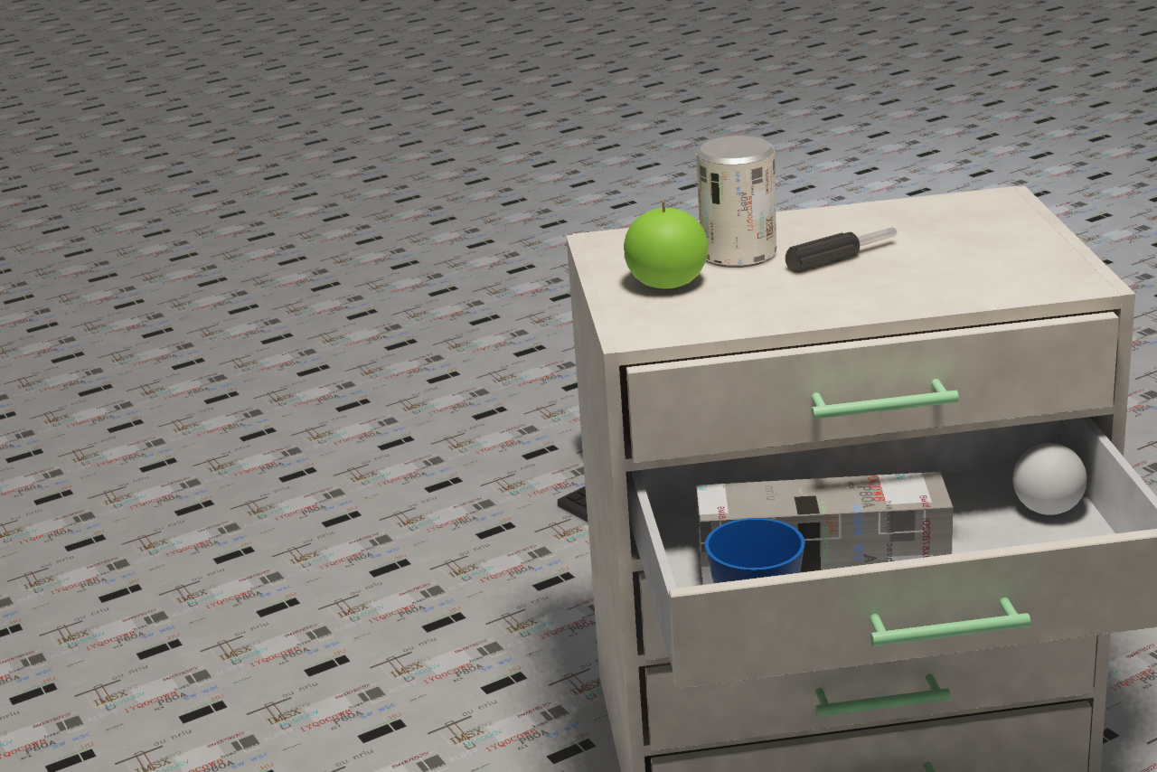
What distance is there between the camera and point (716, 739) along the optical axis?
176.0cm

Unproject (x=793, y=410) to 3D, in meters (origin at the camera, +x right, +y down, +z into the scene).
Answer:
(0.191, 0.022, 1.613)

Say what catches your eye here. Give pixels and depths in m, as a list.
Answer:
- screwdriver [831, 249]: 1.713 m
- ball [1049, 478]: 1.651 m

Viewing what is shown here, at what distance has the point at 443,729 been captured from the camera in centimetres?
201.1

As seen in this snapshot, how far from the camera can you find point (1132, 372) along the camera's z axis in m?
2.676

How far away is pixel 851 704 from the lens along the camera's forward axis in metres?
1.720

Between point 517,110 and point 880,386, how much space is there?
2530mm

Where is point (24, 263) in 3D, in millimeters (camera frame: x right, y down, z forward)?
(-1037, -229, 3391)

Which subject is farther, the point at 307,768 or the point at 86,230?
the point at 86,230

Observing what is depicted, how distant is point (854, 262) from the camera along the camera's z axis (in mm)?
1726

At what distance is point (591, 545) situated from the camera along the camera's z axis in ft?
6.473

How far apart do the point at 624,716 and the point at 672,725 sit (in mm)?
72

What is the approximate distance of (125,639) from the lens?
87.28 inches

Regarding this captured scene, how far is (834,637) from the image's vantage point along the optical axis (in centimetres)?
148.4

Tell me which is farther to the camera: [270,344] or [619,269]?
[270,344]

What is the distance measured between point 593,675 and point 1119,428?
69.7cm

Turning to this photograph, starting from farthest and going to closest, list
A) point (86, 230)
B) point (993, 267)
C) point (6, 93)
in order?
point (6, 93) > point (86, 230) > point (993, 267)

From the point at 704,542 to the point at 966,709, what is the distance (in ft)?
1.222
